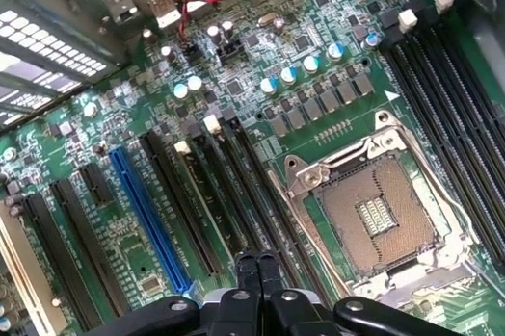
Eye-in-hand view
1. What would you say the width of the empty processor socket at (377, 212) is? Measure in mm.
Around 49 mm.
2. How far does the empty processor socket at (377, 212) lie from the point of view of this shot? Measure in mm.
Around 211 mm.
